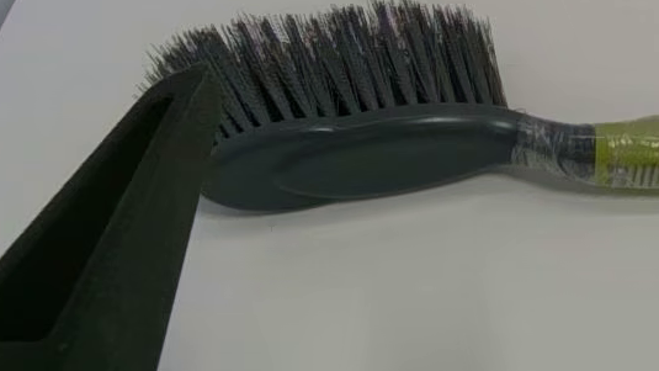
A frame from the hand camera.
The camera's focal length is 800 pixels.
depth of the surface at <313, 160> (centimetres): 31.8
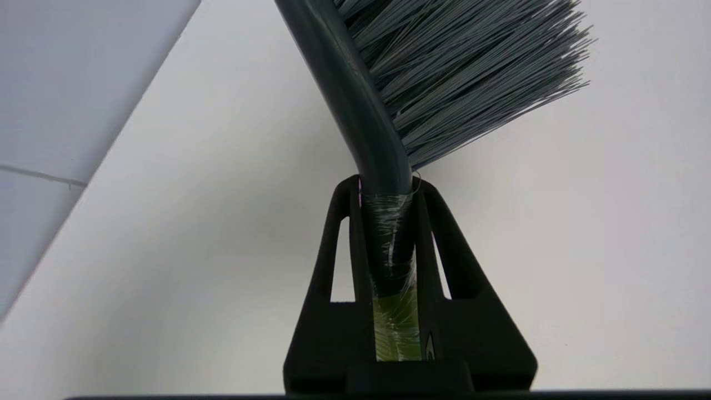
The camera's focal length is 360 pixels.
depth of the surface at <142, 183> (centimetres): 31.6
